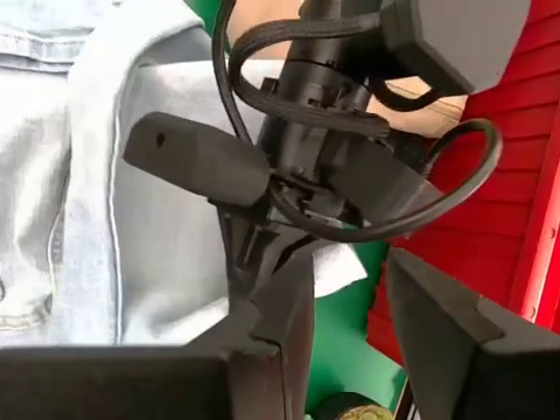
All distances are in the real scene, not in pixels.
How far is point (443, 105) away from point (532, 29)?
Estimated: 117 mm.
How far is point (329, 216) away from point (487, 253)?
Estimated: 210 mm.
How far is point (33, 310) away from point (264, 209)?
Estimated: 219 mm.
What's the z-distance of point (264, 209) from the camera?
201 mm from the camera.
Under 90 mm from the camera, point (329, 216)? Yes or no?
no
